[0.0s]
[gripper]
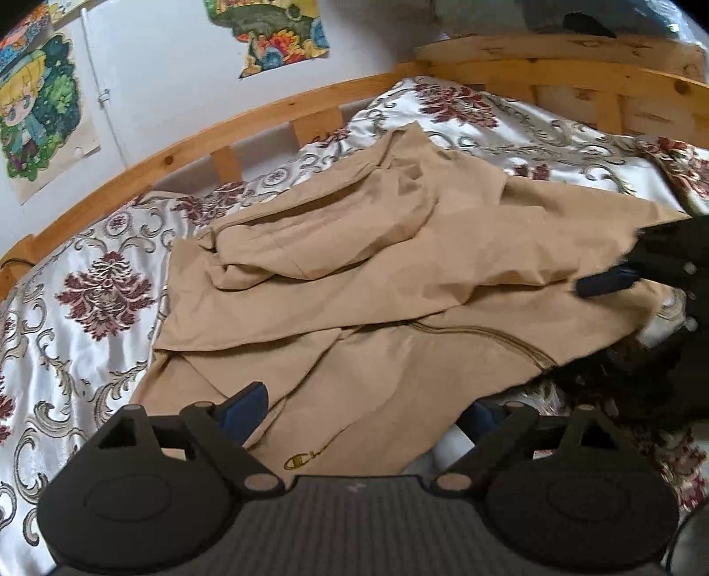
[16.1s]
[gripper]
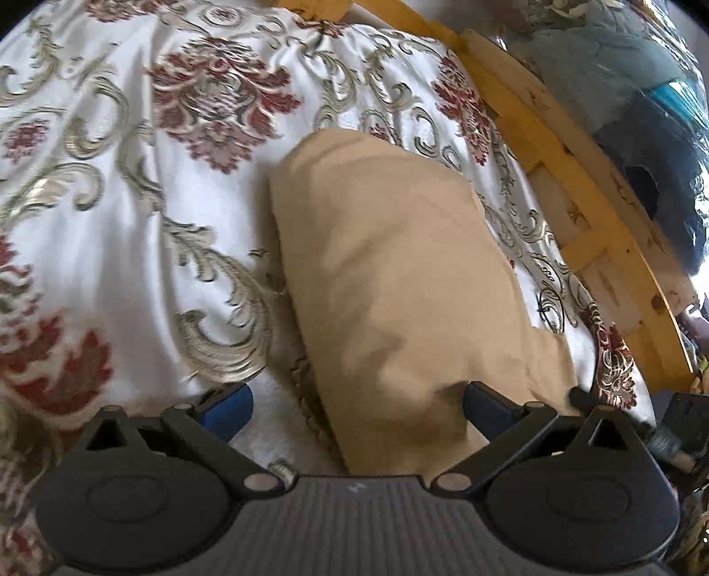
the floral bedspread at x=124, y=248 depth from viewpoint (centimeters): 13
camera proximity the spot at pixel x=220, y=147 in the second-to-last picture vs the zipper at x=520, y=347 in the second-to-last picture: zipper at x=520, y=347 in the second-to-last picture
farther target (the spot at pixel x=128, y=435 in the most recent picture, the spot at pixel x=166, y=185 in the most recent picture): spot at pixel x=166, y=185 in the most recent picture
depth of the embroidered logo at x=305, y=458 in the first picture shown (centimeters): 19
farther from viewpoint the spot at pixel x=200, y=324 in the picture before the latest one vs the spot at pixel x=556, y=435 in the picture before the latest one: spot at pixel x=200, y=324 in the picture before the latest one
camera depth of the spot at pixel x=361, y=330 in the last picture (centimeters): 14
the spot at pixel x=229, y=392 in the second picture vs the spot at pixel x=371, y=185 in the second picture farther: spot at pixel x=371, y=185 in the second picture
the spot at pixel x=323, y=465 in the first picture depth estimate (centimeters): 18
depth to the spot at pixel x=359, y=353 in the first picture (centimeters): 25
